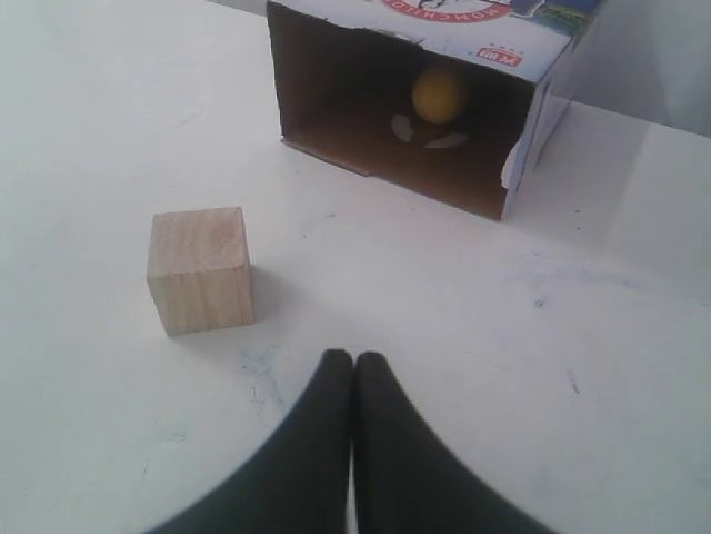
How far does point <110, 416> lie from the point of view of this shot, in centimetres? Approximately 34.6 cm.
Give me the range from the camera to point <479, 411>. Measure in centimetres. It's roughly 35.3 cm from the lens.
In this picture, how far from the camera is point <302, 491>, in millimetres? About 67 mm.
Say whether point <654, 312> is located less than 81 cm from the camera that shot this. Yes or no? Yes.
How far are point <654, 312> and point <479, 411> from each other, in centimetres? 16.5 cm or so.
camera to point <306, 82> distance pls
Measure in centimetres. It's about 54.0 cm away.
